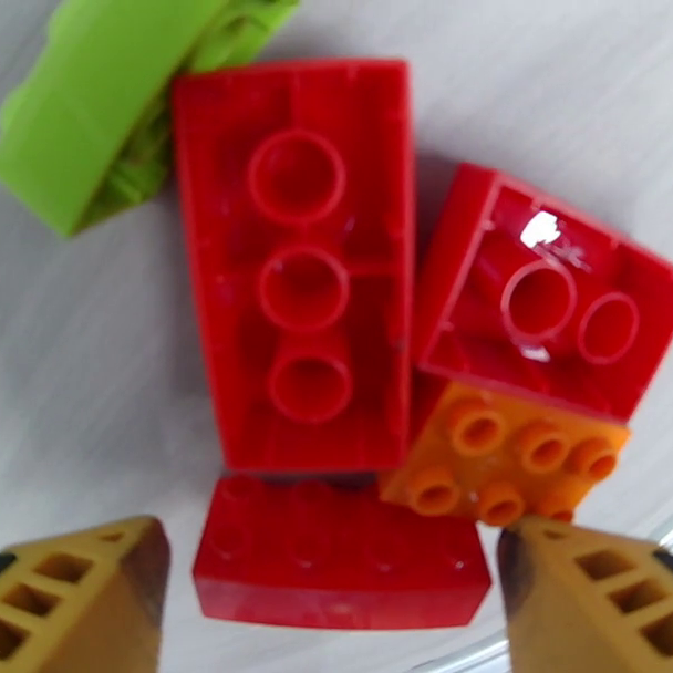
Switching this landscape shot to portrait by rotating it 90 degrees to the left, is the light green lego at (x=97, y=105) below or above the orange lego at (x=506, y=461)? Answer in JSON.
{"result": "below"}

If the rule is 'grab the orange lego at (x=506, y=461) unless it is farther from the camera than the light green lego at (x=97, y=105)', should the orange lego at (x=506, y=461) be grabbed? Answer in JSON.
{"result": "no"}

Which object has less sideways clearance from the picture's left border, the short red lego at (x=341, y=554) or the orange lego at (x=506, y=461)? Answer in JSON.
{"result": "the short red lego"}

Which fits the blank to make this false, closer to or farther from: 'the short red lego at (x=341, y=554) is ___ the camera than the light green lego at (x=97, y=105)'? Answer in JSON.
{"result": "closer to"}

Splitting the image with a vertical line between the short red lego at (x=341, y=554) and the light green lego at (x=97, y=105), is the short red lego at (x=341, y=554) in the right or left part? Answer in JSON.
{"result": "right"}

